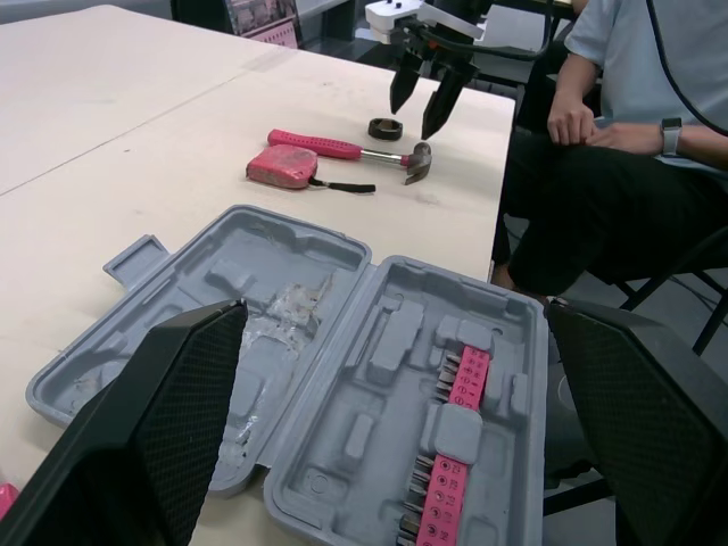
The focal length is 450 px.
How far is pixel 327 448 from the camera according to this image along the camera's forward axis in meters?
0.224

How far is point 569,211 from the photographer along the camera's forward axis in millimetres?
861

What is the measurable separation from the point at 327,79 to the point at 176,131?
296mm

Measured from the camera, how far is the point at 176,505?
6.8 centimetres

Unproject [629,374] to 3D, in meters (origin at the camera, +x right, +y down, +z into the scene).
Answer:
(0.043, 0.016, 0.072)

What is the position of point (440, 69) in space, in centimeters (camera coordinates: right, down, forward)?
(7.9, -20.7, 44.3)

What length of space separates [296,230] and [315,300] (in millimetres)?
67

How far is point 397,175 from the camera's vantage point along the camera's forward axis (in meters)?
0.484

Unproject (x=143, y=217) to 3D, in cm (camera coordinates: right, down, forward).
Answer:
(-17.7, -4.9, 36.6)

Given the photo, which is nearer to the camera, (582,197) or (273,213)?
(273,213)

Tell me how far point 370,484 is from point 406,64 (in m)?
0.426

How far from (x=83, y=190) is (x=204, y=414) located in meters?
0.387

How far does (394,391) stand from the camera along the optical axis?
0.257m

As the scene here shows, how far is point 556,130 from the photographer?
87.7 centimetres

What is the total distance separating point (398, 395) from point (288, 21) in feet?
3.840

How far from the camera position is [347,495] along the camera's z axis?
0.695ft

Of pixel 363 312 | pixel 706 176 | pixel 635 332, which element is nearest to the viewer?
pixel 635 332

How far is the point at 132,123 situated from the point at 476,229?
39.0cm

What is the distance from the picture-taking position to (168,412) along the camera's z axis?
0.215 feet

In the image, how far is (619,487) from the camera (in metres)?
0.076

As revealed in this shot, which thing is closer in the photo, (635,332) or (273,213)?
(635,332)

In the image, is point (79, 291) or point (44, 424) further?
point (79, 291)

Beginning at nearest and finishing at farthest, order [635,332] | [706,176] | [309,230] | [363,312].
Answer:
[635,332]
[363,312]
[309,230]
[706,176]
